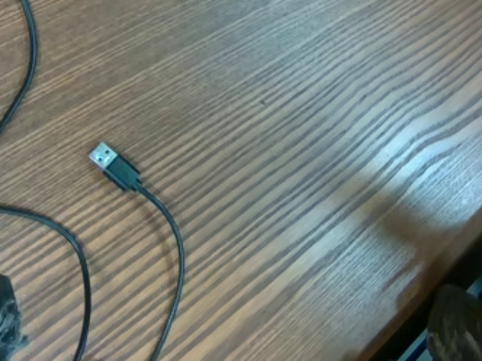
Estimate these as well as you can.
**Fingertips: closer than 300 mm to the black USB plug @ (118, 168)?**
Yes

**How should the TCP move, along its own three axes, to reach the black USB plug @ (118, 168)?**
Left: 64 mm / down: 63 mm / forward: 166 mm

